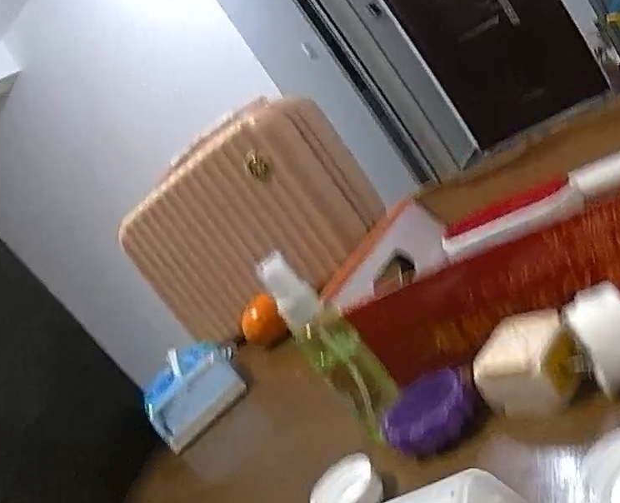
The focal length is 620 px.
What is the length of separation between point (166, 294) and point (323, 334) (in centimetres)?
52.6

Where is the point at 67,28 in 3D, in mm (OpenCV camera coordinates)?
(-1415, -1317, 3209)

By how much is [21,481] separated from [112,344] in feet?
12.288

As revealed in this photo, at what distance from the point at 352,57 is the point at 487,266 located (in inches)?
149.50

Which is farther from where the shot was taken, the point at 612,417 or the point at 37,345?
the point at 37,345

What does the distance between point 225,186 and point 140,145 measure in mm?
2799

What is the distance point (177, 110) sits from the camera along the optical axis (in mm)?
3166

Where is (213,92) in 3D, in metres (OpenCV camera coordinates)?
(-0.503, -0.813, 3.049)

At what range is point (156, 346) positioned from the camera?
3.948 metres

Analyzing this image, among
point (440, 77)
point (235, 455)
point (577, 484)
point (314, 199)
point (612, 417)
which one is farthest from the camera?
point (440, 77)

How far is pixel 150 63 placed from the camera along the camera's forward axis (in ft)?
10.201

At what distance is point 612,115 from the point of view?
1.480 feet

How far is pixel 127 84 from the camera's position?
320.7 centimetres

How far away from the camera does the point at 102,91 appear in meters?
3.284

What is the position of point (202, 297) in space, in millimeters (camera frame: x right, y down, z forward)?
(-140, 56, 804)

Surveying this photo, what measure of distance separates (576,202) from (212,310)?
0.496 m

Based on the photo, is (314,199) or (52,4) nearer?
(314,199)

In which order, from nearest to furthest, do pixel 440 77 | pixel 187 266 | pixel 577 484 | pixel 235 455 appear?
1. pixel 577 484
2. pixel 235 455
3. pixel 187 266
4. pixel 440 77

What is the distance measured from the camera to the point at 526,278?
12.41 inches

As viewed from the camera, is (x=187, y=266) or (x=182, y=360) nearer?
(x=182, y=360)

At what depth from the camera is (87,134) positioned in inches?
135.50

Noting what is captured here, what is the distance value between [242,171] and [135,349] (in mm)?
3572

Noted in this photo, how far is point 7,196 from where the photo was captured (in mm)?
3899
